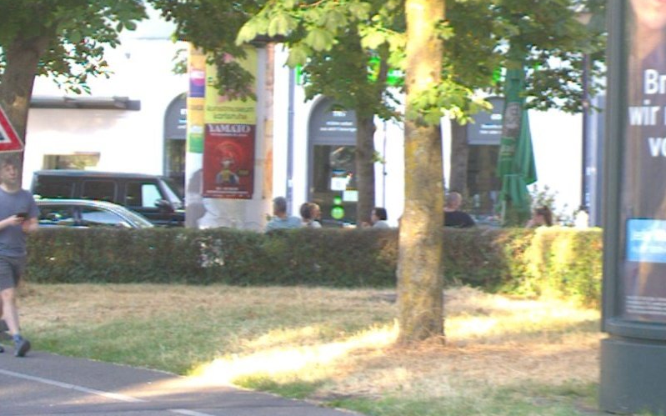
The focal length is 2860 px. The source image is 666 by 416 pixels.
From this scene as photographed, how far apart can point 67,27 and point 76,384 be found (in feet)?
31.2

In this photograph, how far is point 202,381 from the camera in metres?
21.6

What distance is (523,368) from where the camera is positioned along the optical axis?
21.0 metres

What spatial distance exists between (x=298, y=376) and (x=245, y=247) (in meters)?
15.8

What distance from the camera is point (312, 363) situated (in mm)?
21791

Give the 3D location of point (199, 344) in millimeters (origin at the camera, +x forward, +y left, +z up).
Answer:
(24037, 1123, -1145)

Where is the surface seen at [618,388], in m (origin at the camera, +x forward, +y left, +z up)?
(18.83, -1.89, -1.18)

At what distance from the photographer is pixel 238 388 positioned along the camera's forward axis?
20.8m

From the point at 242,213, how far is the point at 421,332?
18.9 meters

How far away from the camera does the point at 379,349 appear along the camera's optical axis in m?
22.4

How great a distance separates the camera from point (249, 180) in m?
43.7

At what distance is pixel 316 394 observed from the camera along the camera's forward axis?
19.9 m

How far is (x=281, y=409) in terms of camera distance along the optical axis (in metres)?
19.0

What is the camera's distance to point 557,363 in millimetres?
21274

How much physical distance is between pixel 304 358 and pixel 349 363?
63 cm

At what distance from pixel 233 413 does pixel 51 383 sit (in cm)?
289

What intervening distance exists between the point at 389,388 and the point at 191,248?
1699 cm

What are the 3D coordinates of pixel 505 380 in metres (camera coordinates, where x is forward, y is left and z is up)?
(19.69, -1.19, -1.18)
